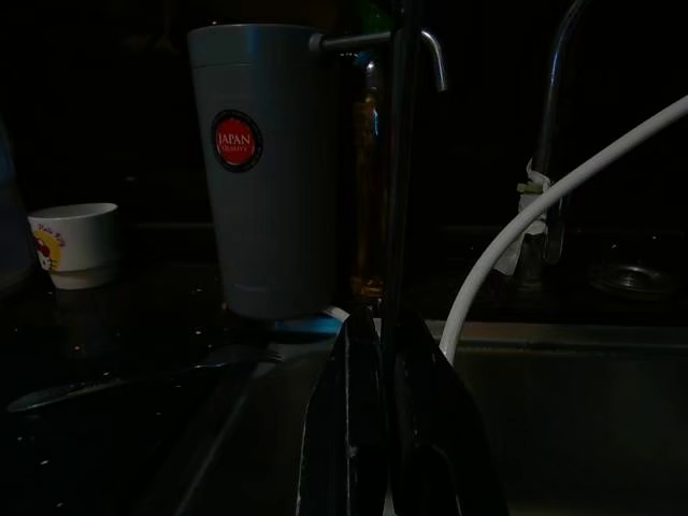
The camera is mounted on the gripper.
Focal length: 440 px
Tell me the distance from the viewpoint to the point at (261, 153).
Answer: 13.3 in
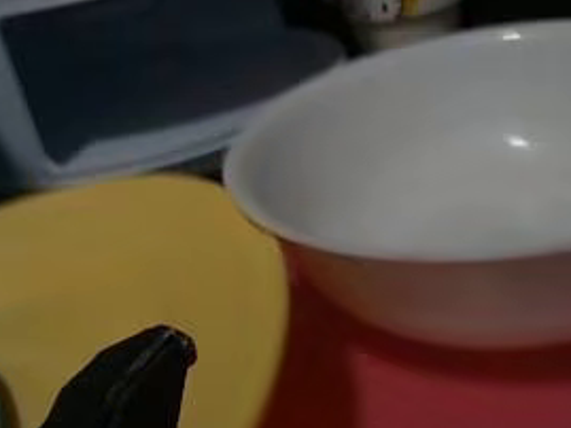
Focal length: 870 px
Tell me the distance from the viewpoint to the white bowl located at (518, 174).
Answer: 11.5 in
